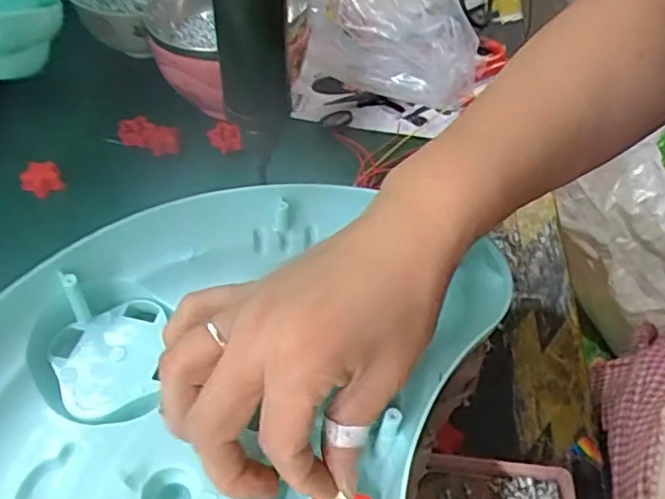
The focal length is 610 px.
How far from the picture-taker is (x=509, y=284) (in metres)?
0.303

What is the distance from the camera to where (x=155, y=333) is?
0.991ft

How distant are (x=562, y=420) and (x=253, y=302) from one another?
195 millimetres

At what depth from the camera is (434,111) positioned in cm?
49.9

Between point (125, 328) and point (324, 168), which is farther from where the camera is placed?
point (324, 168)

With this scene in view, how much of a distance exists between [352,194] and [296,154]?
144 mm

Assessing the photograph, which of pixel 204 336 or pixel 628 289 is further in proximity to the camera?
pixel 628 289

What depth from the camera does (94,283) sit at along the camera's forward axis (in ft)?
0.997

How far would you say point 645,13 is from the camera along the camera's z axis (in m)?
0.282

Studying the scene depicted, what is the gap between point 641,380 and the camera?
0.293 meters

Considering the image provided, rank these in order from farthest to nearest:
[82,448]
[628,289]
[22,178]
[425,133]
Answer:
[628,289] → [425,133] → [22,178] → [82,448]

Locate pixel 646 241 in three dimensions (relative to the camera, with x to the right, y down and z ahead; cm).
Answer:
(47.9, -1.2, 93.7)

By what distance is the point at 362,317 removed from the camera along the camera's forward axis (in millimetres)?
219

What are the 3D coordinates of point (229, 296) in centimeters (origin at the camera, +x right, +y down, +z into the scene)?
(-4.3, 2.0, 25.8)

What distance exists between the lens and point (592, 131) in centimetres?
28.4

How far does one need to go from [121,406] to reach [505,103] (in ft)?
0.724

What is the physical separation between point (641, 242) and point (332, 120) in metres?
0.657

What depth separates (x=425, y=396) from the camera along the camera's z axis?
267mm

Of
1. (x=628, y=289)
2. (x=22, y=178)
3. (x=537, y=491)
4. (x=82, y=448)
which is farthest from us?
(x=628, y=289)

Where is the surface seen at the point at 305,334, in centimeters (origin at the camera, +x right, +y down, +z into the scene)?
(-0.9, 2.9, 21.1)

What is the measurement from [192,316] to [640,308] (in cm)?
92.0

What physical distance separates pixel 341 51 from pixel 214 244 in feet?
0.837

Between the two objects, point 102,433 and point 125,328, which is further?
point 125,328
